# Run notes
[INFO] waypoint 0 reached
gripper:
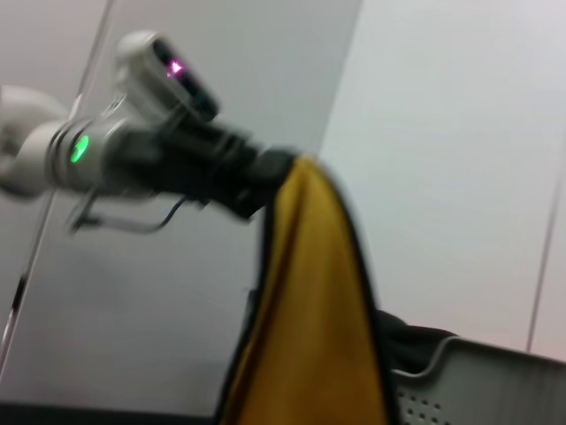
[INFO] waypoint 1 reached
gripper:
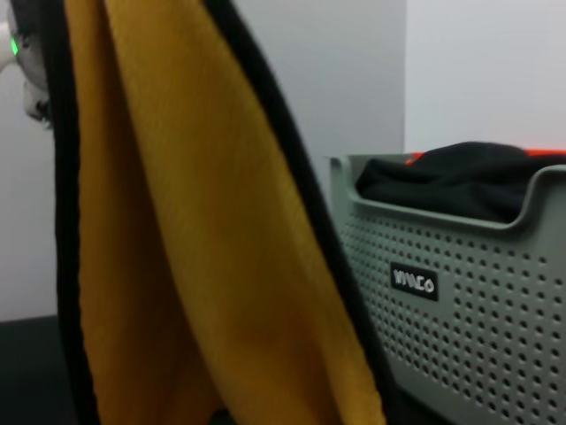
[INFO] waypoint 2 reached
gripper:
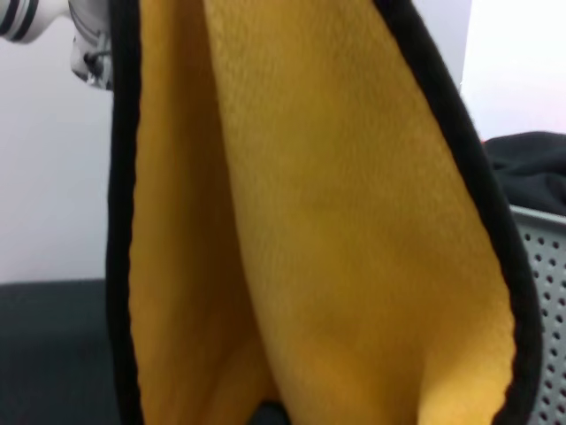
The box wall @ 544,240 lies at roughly 0.322 meters from the camera.
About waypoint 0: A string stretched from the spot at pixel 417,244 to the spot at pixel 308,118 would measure 0.289 meters.
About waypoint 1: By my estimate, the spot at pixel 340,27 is 0.702 meters from the camera.
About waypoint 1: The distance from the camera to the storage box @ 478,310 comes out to 0.352 meters.
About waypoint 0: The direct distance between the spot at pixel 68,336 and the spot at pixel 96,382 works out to 0.074 meters.
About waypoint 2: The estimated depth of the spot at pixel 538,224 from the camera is 0.324 meters.
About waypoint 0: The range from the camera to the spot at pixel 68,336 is 0.646 meters.
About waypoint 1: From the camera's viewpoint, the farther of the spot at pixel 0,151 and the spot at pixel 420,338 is the spot at pixel 0,151.
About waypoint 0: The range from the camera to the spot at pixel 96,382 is 0.675 meters.
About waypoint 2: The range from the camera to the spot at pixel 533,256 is 0.329 meters.
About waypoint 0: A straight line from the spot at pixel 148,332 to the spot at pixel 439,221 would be 0.414 meters long.
